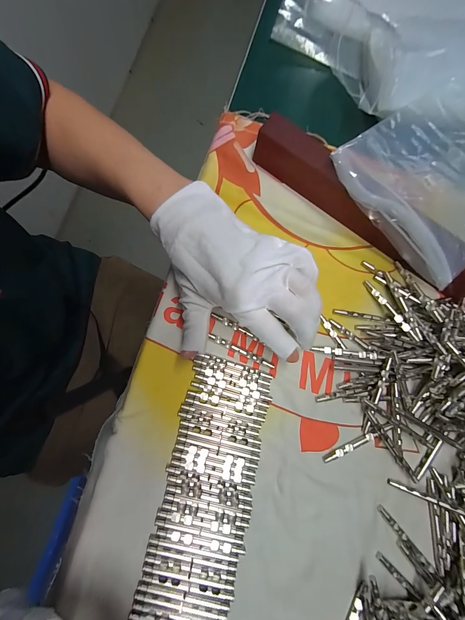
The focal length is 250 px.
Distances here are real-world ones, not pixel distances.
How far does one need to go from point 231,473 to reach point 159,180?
0.242 metres

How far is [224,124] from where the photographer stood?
269 millimetres

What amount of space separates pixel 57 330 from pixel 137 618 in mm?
266

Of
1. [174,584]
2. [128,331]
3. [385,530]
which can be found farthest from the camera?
[128,331]

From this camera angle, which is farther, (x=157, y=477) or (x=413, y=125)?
(x=413, y=125)

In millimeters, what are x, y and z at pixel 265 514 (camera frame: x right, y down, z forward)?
(26, 161, 199)

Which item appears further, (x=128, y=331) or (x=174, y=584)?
(x=128, y=331)

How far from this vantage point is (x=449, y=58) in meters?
0.279

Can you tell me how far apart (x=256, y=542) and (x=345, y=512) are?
75 mm

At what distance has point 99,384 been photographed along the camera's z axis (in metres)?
0.379

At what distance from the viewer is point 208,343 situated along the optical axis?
0.222m

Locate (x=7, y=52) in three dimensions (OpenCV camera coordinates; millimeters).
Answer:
(-163, -188, 184)

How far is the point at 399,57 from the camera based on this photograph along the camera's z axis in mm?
243

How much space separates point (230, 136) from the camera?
0.862 ft

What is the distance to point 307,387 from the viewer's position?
0.735 ft

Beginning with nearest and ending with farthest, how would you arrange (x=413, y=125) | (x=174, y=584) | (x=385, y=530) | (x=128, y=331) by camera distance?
1. (x=174, y=584)
2. (x=385, y=530)
3. (x=413, y=125)
4. (x=128, y=331)

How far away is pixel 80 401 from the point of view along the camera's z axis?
36.4 cm

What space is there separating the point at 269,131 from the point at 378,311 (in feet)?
0.633

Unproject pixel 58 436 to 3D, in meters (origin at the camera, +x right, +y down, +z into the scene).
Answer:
(-0.242, 0.175, 0.351)

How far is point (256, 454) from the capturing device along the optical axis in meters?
0.206

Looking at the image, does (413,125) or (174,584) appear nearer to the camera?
(174,584)

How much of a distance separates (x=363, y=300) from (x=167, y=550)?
26.1 cm

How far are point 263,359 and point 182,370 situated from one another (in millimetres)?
72
